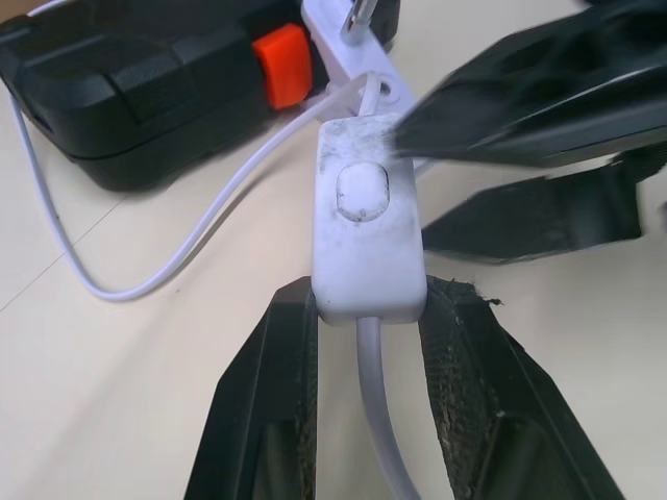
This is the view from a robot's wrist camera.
**Question:** Along the viewing direction, how far away is the small white switch located at [367, 225]? Tell me briefly.
**Answer:** It's roughly 8.8 cm from the lens.

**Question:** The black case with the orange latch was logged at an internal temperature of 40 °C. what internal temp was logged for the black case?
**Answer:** 40 °C

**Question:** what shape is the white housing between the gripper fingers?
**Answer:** It's a rectangular block with rounded corners.

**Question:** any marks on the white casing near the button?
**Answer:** Yes, it has dark smudges and scuffs on it.

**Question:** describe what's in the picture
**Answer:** Black gripper fingers are around a white inline switch on a cord, with a black case that has an orange latch behind it on a pale surface.

